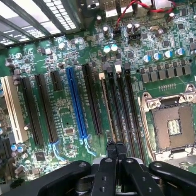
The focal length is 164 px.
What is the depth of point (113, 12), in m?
0.19
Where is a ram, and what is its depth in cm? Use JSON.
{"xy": [107, 107], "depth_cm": 20.9}
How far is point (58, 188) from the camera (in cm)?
8.6
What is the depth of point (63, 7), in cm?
14.2
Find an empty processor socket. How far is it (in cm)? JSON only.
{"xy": [173, 124], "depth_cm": 20.9}
